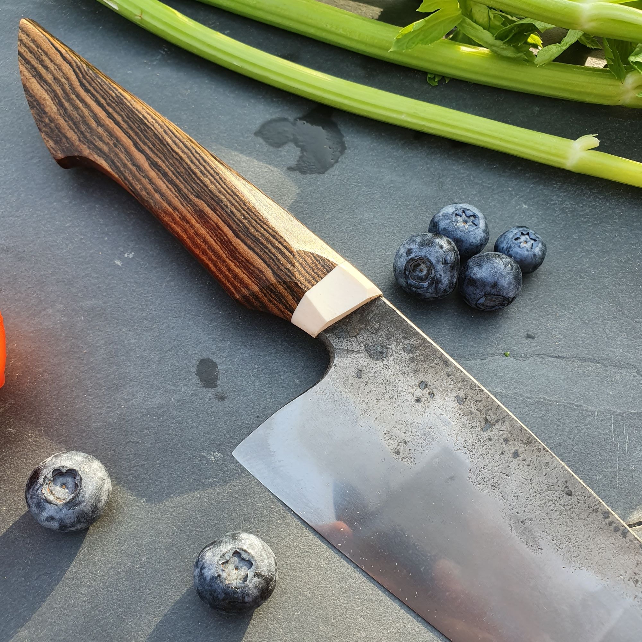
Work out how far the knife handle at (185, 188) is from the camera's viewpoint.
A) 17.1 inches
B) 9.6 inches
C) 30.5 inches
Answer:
B
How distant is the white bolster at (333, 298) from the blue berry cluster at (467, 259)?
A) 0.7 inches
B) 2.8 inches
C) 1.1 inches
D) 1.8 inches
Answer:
D
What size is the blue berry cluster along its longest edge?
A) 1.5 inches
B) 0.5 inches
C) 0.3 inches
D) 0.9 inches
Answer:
A
